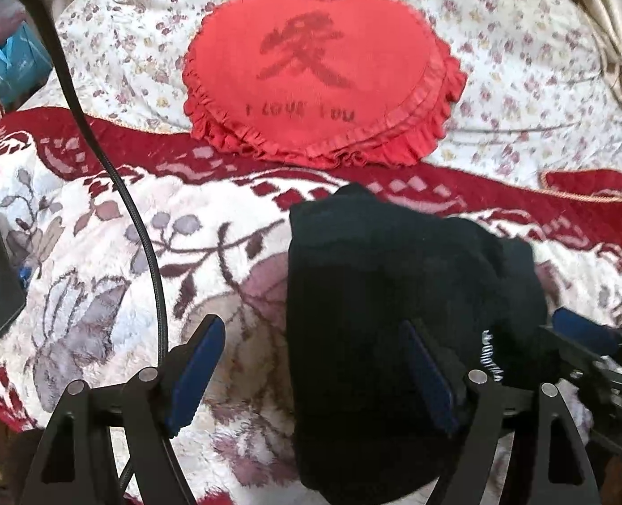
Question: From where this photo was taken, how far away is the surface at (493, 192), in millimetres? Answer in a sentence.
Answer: The surface at (493, 192) is at a depth of 316 mm.

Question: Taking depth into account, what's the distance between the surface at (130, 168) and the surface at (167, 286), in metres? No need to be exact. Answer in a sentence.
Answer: The real-world distance between the surface at (130, 168) and the surface at (167, 286) is approximately 0.23 m.

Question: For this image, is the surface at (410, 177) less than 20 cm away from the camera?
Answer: No.

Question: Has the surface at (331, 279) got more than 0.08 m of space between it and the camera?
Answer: Yes.

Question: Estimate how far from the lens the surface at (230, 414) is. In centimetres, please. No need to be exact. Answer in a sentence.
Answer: Seen from the camera, the surface at (230, 414) lies at a depth of 15 cm.

